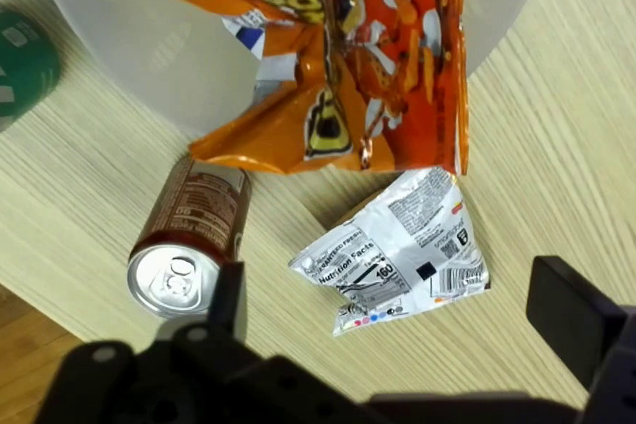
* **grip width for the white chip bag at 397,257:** 11.4 centimeters
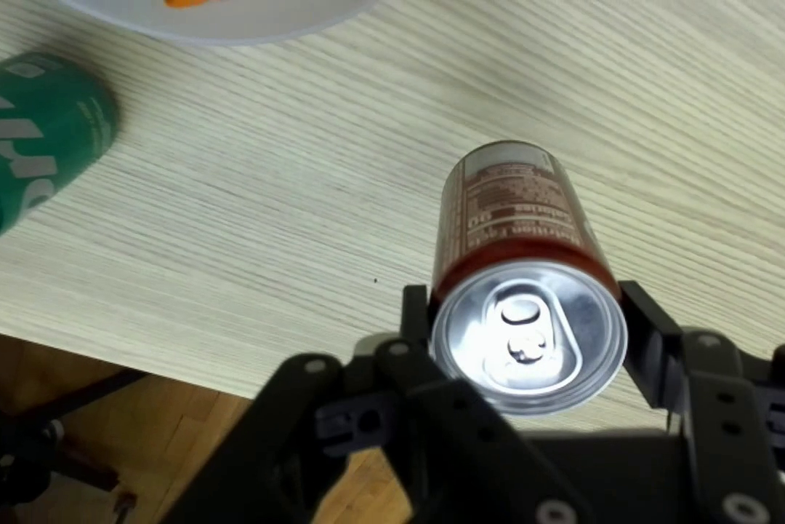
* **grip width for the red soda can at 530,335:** 4.9 centimeters
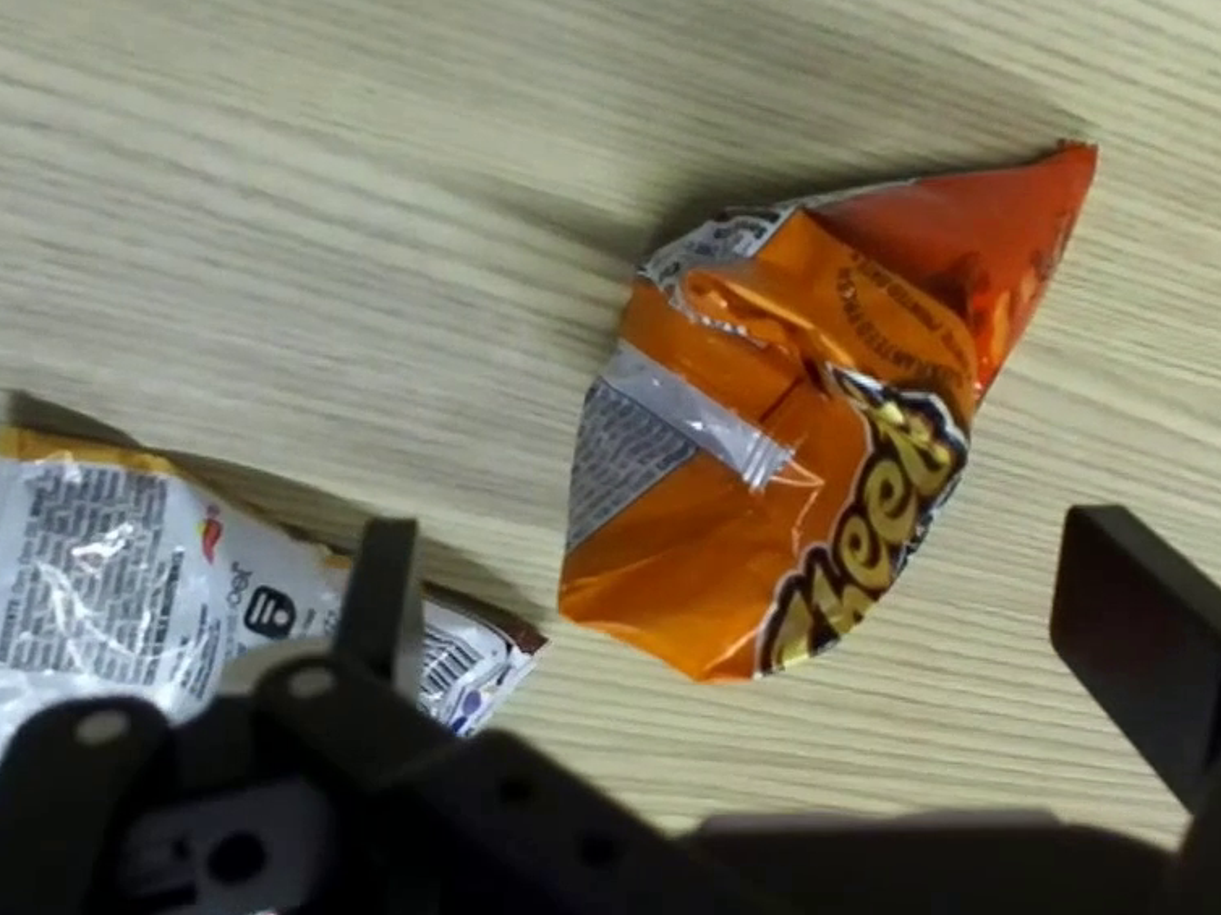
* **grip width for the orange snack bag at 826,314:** 6.9 centimeters
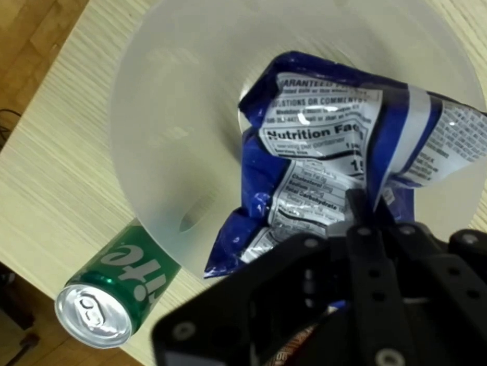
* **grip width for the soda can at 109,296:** 5.4 centimeters
